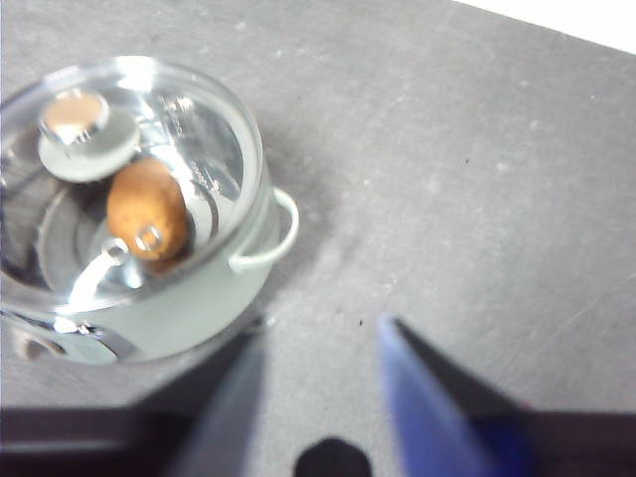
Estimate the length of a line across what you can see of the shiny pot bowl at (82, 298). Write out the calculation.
Physical size: about 25.8 cm
Edge pixels: (148, 57), (150, 358)
Size in the image = sqrt((150 - 148)^2 + (358 - 57)^2) = 301 px
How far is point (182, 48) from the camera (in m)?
0.62
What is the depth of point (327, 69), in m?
0.60
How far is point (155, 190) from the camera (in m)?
0.38
